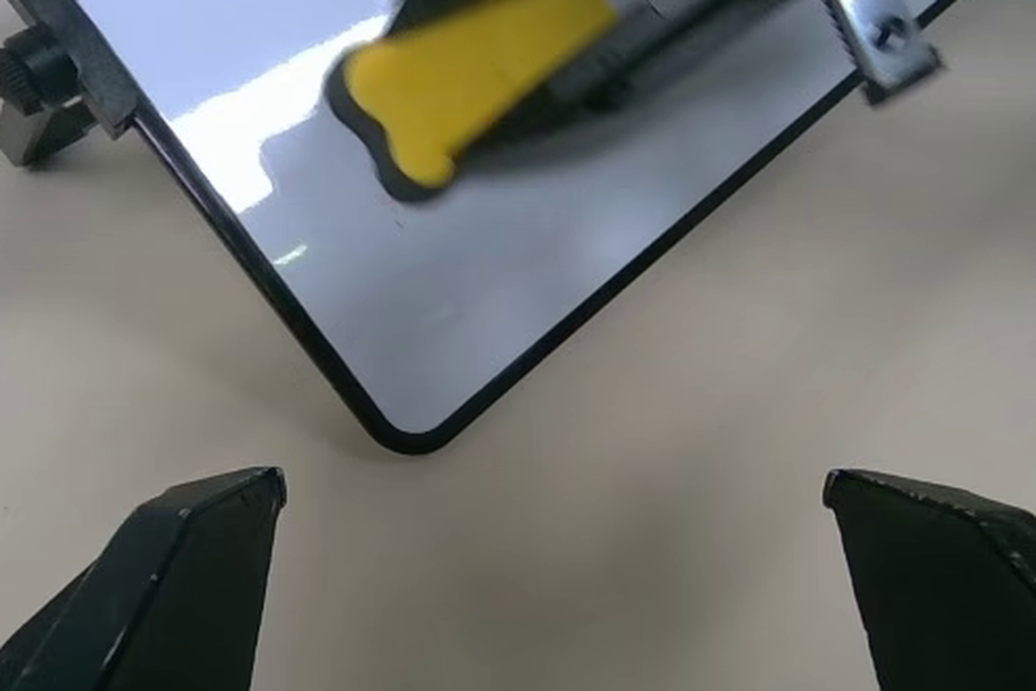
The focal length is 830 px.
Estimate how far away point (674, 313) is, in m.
0.214
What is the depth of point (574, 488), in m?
0.187
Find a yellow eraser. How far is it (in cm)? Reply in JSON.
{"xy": [419, 93], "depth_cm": 17.7}
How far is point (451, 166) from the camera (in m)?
0.184
